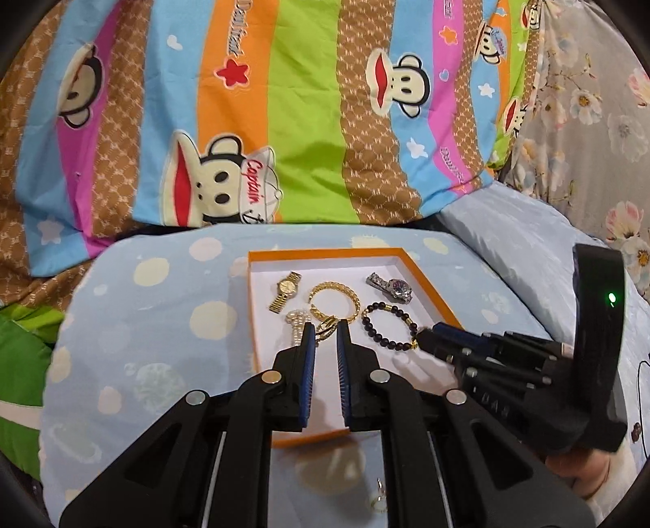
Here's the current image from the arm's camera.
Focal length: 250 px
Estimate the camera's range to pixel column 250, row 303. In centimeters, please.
23.0 cm
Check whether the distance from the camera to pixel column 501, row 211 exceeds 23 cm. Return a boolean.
true
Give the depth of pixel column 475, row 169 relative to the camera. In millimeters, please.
617 mm
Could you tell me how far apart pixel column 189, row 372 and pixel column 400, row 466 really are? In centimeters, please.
20.3 cm
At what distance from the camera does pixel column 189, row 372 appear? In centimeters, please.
18.2 cm
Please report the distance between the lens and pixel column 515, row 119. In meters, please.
0.679 m
